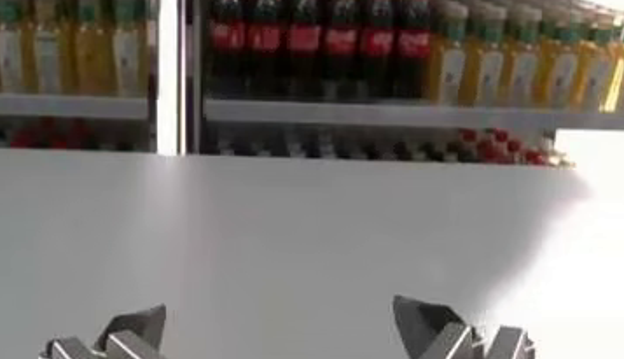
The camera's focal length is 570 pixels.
From the viewpoint of this photo, the point at column 514, row 279 is 404mm away.
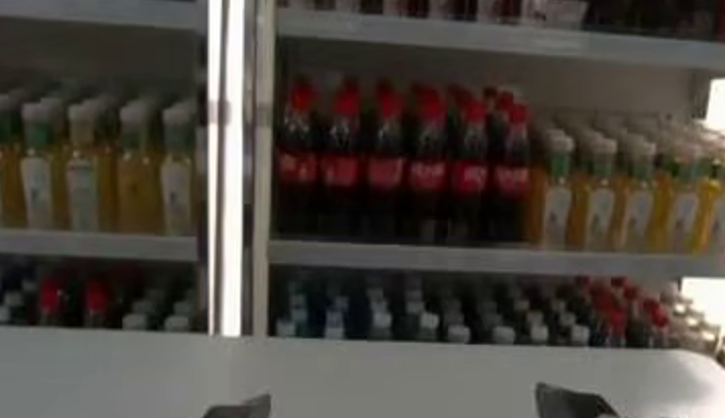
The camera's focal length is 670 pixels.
From the viewpoint of this photo, the point at column 522, row 386 is 521mm away.
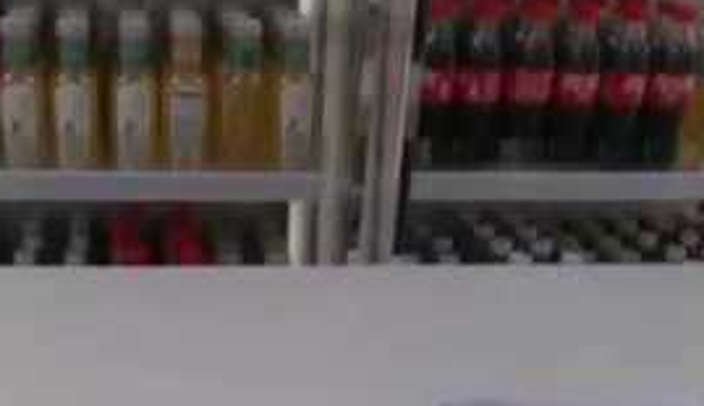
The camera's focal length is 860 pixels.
From the viewpoint of this photo, the point at column 650, row 252 is 1460mm away.
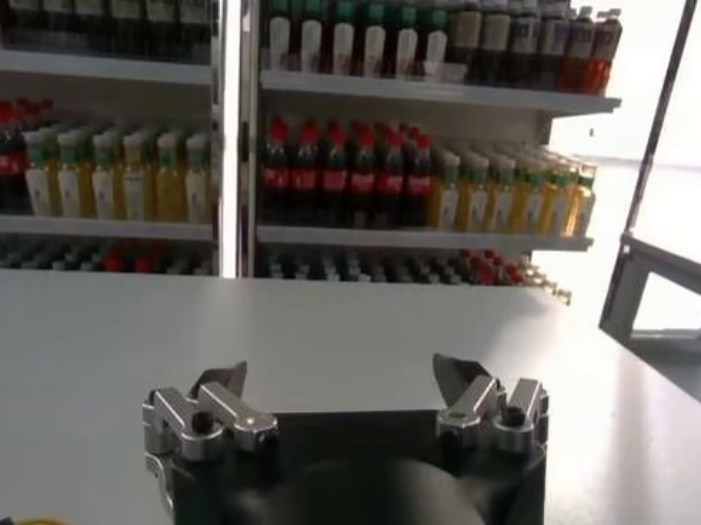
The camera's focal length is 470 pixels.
From the viewpoint of this photo, the point at column 82, row 327 is 467mm away.
